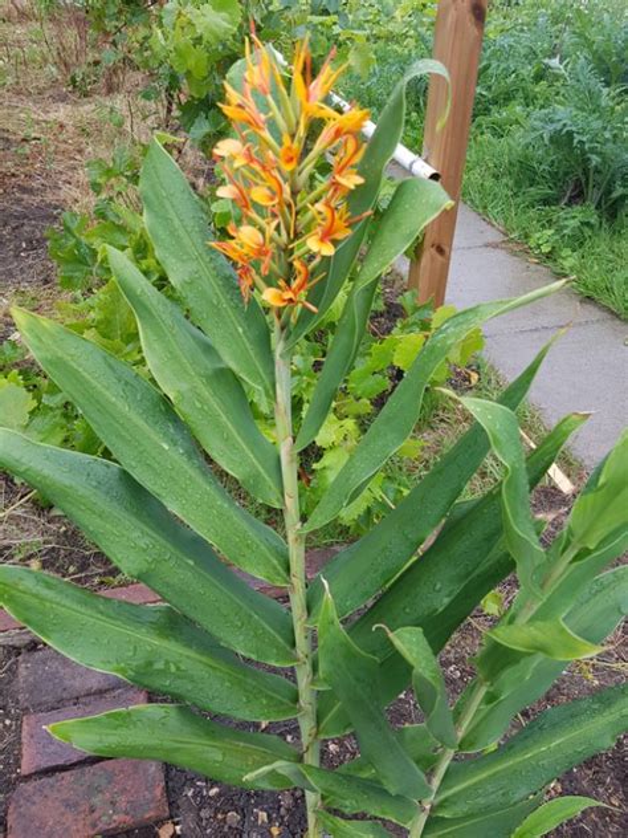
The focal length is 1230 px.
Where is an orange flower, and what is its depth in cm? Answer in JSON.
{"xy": [288, 173], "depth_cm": 103.5}
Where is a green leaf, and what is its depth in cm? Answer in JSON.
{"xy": [441, 584], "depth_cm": 121.3}
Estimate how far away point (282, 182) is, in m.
1.034
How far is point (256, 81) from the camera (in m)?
1.020
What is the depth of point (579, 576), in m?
1.080
